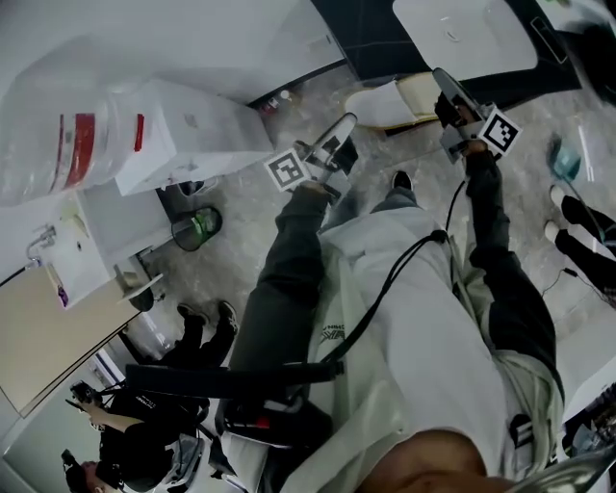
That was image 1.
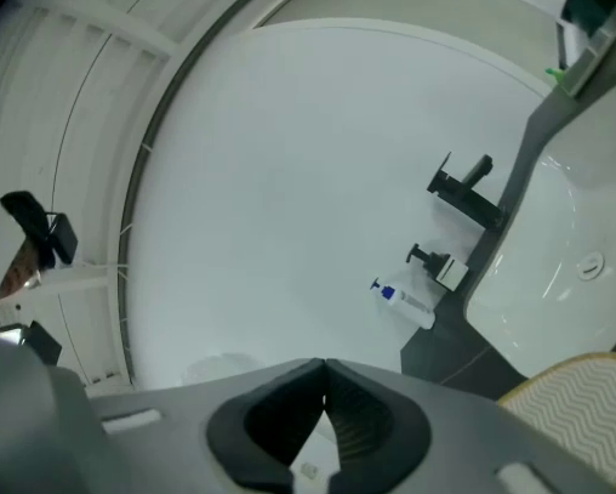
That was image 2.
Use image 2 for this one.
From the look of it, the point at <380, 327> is 44.0 cm from the camera.
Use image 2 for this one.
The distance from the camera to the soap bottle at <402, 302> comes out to 35.9 cm.
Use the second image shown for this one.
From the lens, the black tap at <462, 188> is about 29.5 cm away.
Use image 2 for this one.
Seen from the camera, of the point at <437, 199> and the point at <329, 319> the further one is the point at <329, 319>.
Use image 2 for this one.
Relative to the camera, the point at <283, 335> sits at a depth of 56.9 cm.
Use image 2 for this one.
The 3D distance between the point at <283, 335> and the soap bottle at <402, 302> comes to 39.9 cm.
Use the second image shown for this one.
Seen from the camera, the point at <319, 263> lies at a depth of 51.9 cm.
